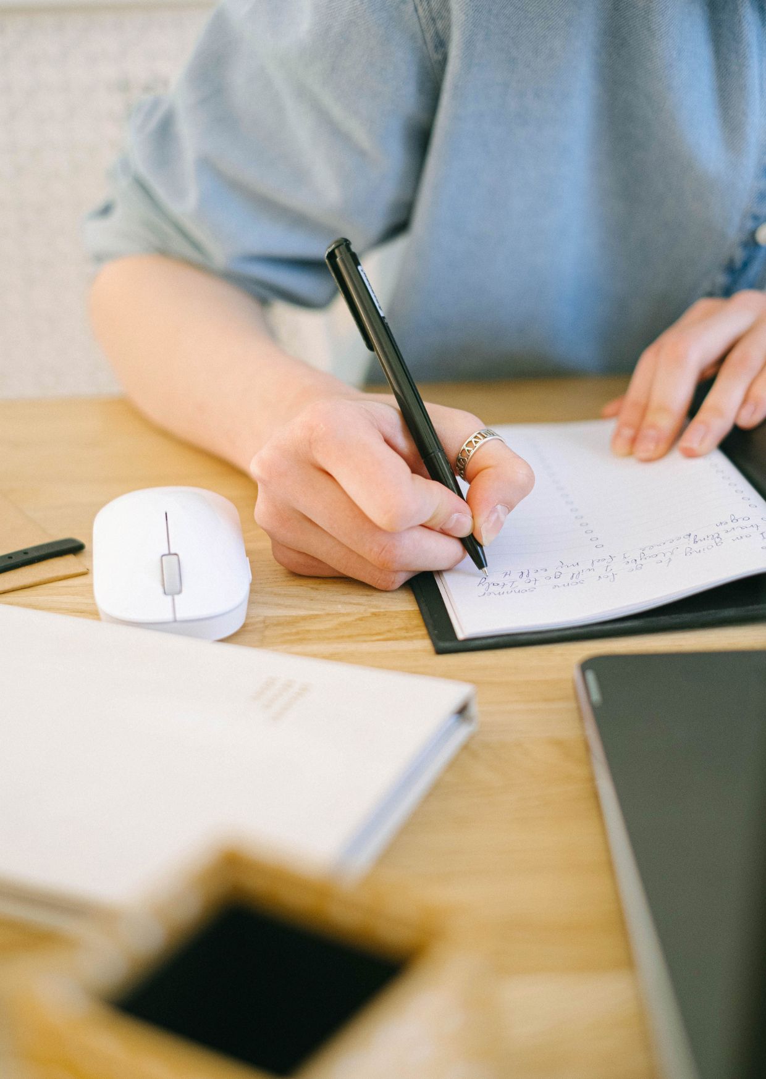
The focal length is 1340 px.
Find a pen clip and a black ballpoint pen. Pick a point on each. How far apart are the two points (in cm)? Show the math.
Pen clip: pixel (346, 294), depth ≈ 53.9 cm
Black ballpoint pen: pixel (393, 370), depth ≈ 51.8 cm
Difference across the image ≈ 3.8 cm
Depth difference = 53.9 − 51.8 = 2.1 cm
Straight-line distance = √(difference across the image² + depth difference²) = √(3.8² + 2.1²) = 4.3 cm
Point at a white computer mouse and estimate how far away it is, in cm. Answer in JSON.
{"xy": [172, 562], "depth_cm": 47.4}
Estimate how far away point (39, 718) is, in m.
0.400
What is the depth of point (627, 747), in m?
0.400
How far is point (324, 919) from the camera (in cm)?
29.2
